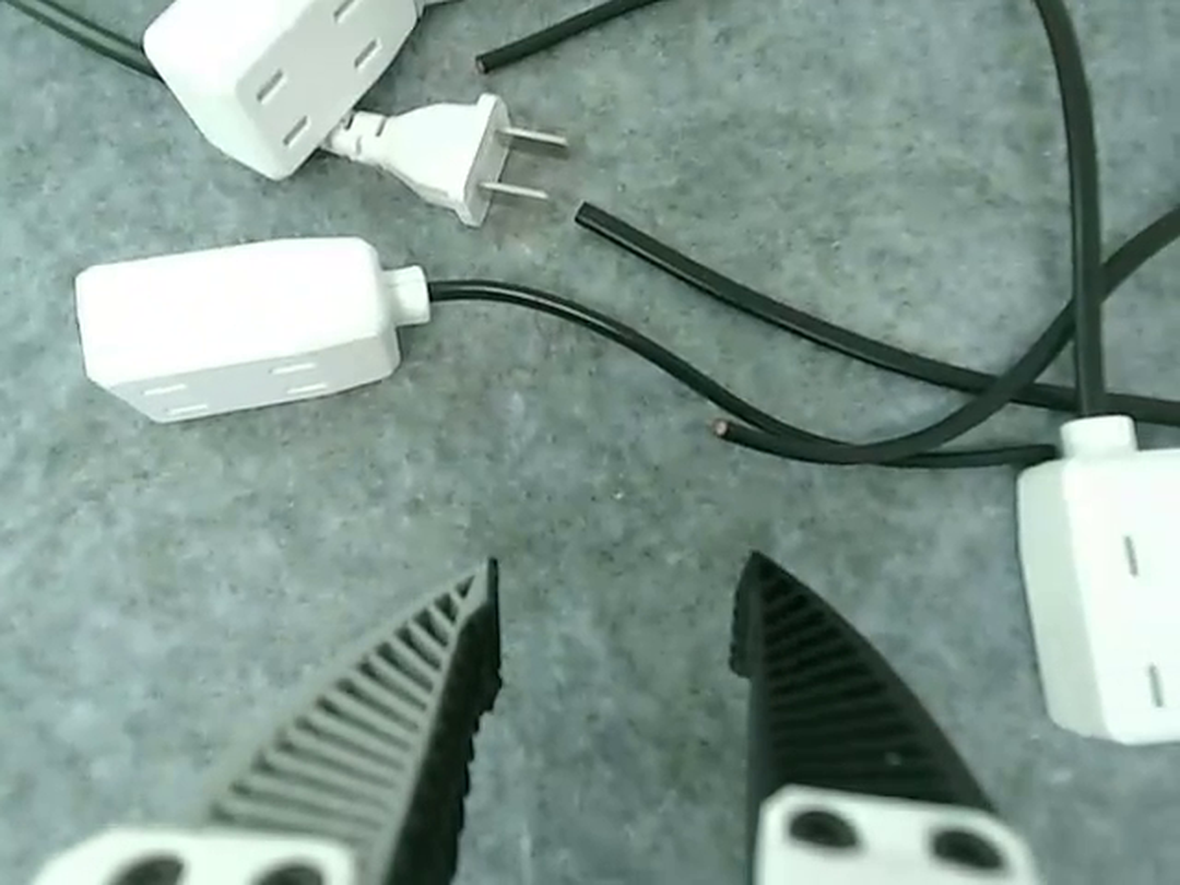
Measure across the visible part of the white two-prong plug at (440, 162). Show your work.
Actual span ~ 2.1 cm
Opposite edges: (422, 196), (471, 105)
Span in the image = sqrt((471 - 422)**2 + (196 - 105)**2) = 103 px
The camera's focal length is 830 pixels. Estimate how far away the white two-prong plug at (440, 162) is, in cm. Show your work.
Depth = focal length * actual span / span in the image = 830 * 2.1 / 103 = 16.9 cm
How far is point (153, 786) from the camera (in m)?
0.149
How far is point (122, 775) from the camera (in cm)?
15.0
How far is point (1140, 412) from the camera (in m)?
0.169
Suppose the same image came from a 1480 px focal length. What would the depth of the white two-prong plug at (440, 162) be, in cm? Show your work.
Depth = focal length * actual span / span in the image = 1480 * 2.1 / 103 = 30.2 cm
